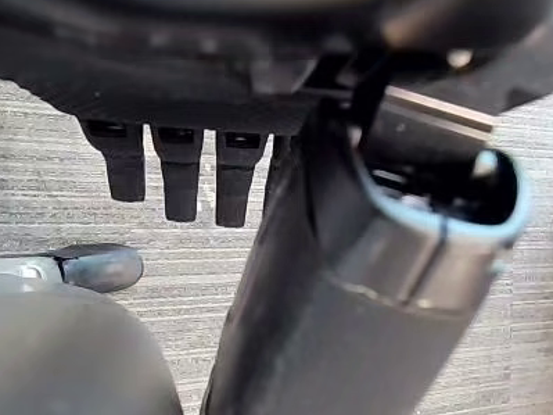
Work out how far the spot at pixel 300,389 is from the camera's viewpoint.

Roughly 6.3 centimetres.

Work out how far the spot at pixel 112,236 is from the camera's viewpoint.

Roughly 59.6 centimetres.

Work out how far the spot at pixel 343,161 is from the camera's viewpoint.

Roughly 5.5 centimetres.

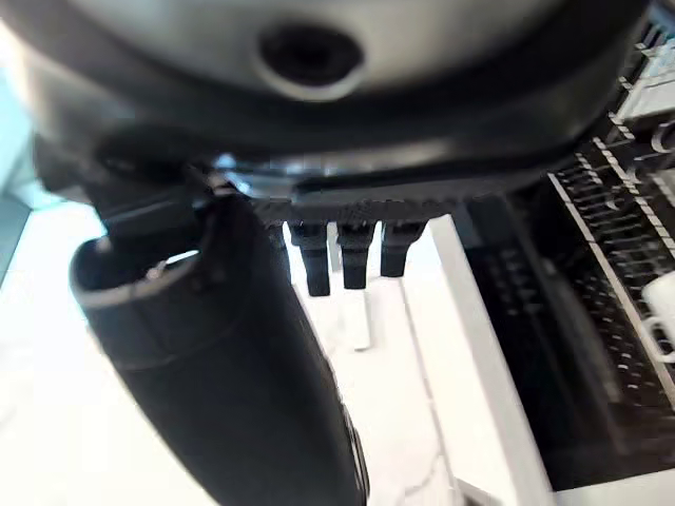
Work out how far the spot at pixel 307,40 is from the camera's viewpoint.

Roughly 4.5 centimetres.

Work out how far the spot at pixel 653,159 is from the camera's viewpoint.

Roughly 49.8 centimetres.

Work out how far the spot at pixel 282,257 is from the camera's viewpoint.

Roughly 7.4 centimetres.

